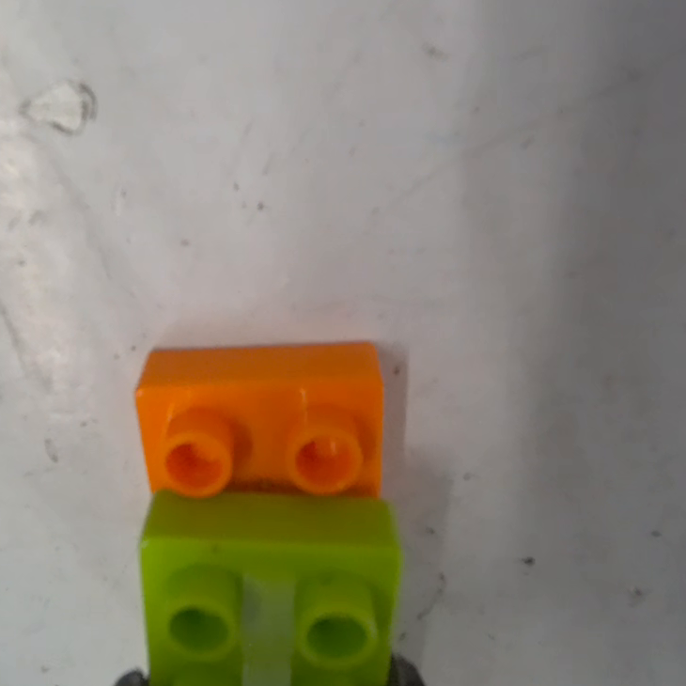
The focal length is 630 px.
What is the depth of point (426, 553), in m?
0.10
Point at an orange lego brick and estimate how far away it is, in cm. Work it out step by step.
Position in the image: (258, 418)
Edge pixels: (139, 421), (383, 419)
Apparent span = sqrt((383 - 139)^2 + (421 - 419)^2) = 244 px
Real span ≈ 3.1 cm
Depth = focal length * real span / apparent span = 630 * 3.1 / 244 = 8.0 cm
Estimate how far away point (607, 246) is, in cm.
7.7
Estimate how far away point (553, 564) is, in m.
0.10
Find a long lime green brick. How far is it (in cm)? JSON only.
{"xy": [271, 574], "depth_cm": 7.9}
